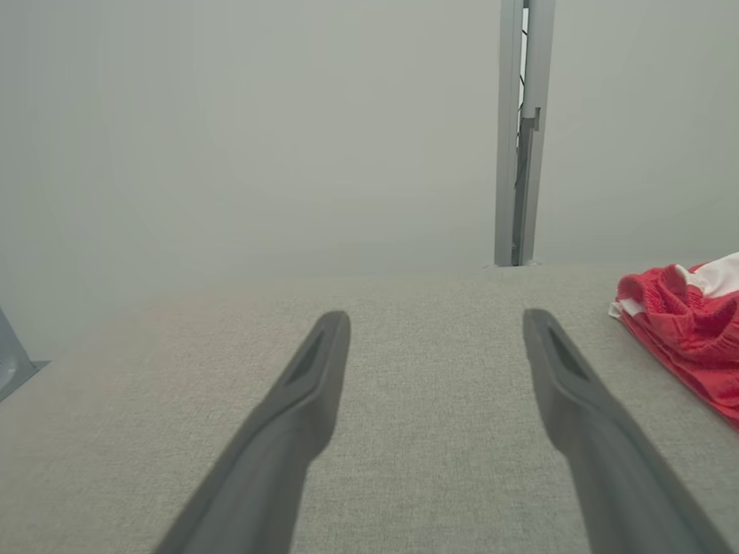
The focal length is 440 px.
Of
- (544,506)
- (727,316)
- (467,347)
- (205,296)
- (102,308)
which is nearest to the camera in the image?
(544,506)

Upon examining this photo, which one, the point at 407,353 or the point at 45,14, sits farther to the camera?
the point at 45,14

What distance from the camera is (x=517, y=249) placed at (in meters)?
0.76

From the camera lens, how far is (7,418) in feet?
1.13

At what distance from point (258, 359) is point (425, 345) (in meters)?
0.13

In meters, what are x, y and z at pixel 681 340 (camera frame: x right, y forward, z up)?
(0.196, 0.245, -0.040)

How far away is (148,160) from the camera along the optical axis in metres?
0.76

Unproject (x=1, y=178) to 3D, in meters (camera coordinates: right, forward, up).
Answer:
(-0.595, 0.798, 0.161)

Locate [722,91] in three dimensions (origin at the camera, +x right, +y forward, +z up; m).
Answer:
(0.539, 0.587, 0.291)

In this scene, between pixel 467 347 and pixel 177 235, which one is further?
pixel 177 235

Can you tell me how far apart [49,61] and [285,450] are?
85.1 cm

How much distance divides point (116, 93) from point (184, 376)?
560 mm

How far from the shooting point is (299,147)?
2.348 ft

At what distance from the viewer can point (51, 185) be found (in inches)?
31.28

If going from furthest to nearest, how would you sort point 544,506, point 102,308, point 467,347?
point 102,308
point 467,347
point 544,506

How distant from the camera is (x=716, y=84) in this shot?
58.5 cm

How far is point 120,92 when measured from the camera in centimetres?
71.4

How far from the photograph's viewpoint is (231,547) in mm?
57

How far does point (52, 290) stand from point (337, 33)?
2.281 ft

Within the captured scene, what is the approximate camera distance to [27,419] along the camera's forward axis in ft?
1.11

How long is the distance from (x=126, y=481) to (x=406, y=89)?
0.59 meters

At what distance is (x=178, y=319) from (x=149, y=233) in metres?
0.43
